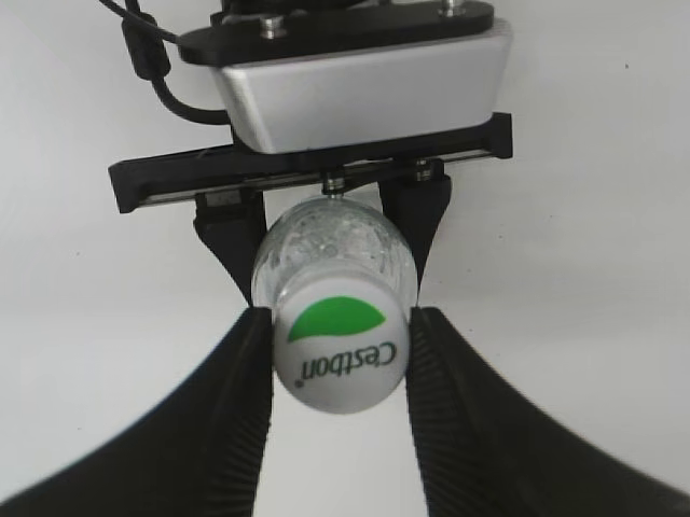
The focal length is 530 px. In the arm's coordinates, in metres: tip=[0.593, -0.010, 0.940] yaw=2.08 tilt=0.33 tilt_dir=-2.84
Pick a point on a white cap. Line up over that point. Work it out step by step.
White cap: pixel (341, 345)
Spot straight below the gripper: (342, 349)
Gap right in the picture ~ -0.001 m
Gap up in the picture ~ 0.004 m
Picture right, in the arm's axes = (cos(yaw), sin(yaw)) = (cos(2.08), sin(2.08)) = (-0.487, 0.873)
Picture up, in the arm's axes = (-sin(yaw), cos(yaw)) = (-0.873, -0.487)
Move = gap right * picture right + gap up * picture up = -0.001 * (-0.487, 0.873) + 0.004 * (-0.873, -0.487) = (-0.003, -0.003) m
Target = tip + move = (0.593, -0.010) + (-0.003, -0.003) = (0.590, -0.013) m
Distance to move = sqrt((-0.003)**2 + (-0.003)**2) = 0.004 m
Lined up already (within 0.02 m)? 0.004 < 0.02, so yes
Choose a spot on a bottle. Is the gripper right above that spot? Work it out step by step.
Bottle: pixel (334, 268)
Spot straight below the gripper: (342, 349)
Gap right in the picture ~ -0.002 m
Gap up in the picture ~ 0.019 m
Picture right, in the arm's axes = (cos(yaw), sin(yaw)) = (cos(2.08), sin(2.08)) = (-0.487, 0.873)
Picture up, in the arm's axes = (-sin(yaw), cos(yaw)) = (-0.873, -0.487)
Move = gap right * picture right + gap up * picture up = -0.002 * (-0.487, 0.873) + 0.019 * (-0.873, -0.487) = (-0.016, -0.011) m
Target = tip + move = (0.593, -0.010) + (-0.016, -0.011) = (0.577, -0.021) m
Distance to move = sqrt((-0.016)**2 + (-0.011)**2) = 0.019 m
Lined up (within 0.02 m)? 0.019 < 0.02, so yes
